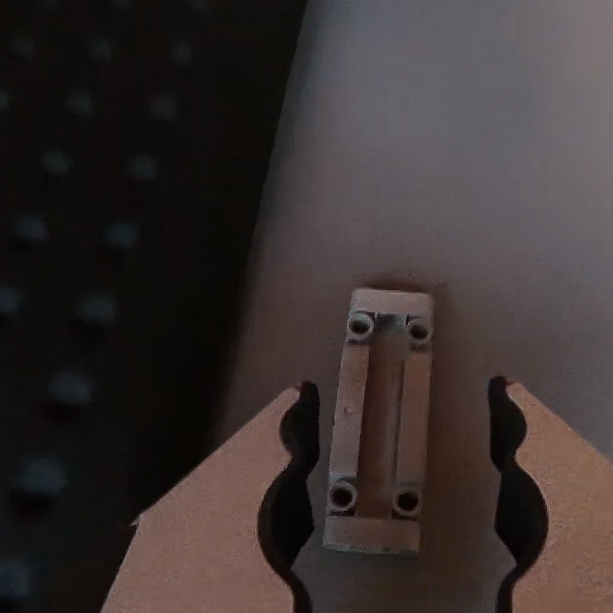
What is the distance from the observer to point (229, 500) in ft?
0.32

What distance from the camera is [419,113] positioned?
0.23 metres

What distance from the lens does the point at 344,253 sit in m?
0.20

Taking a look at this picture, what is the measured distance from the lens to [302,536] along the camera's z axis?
10.6 centimetres

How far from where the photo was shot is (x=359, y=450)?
16.2cm

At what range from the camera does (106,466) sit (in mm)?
147

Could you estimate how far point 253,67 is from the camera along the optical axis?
0.715 ft
